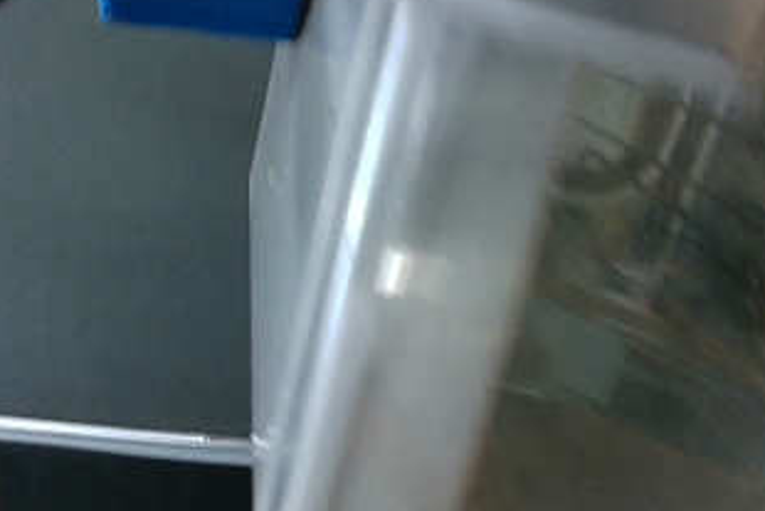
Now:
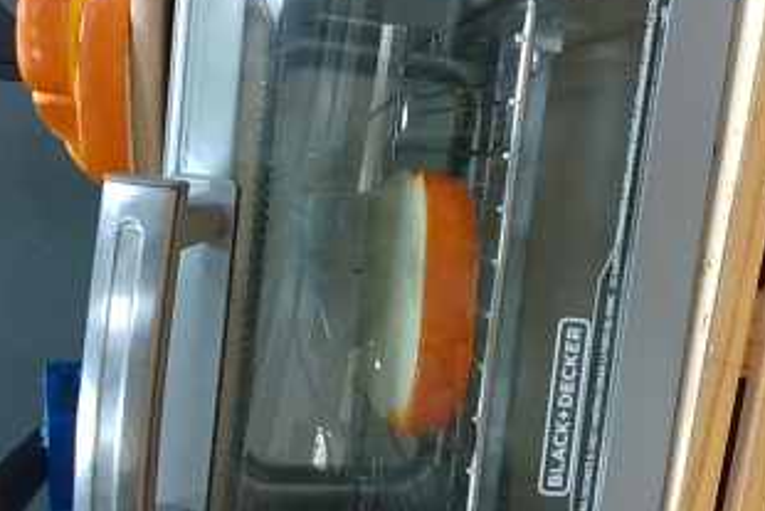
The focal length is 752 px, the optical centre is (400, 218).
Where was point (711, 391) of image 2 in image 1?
out of view
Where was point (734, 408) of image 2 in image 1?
out of view
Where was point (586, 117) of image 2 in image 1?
out of view
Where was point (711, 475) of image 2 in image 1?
out of view
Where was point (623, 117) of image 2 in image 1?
out of view
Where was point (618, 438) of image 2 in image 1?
out of view
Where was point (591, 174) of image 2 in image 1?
out of view
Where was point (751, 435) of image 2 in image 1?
out of view
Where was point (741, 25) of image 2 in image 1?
out of view
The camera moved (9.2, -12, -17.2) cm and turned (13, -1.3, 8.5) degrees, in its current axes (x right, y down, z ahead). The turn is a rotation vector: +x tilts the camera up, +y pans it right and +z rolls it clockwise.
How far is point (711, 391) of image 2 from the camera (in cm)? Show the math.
Same point in image 1: out of view, so can't triangulate
Estimated depth ≈ 25.7 cm
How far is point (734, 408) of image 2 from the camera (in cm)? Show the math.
Same point in image 1: out of view, so can't triangulate
Estimated depth ≈ 26.4 cm
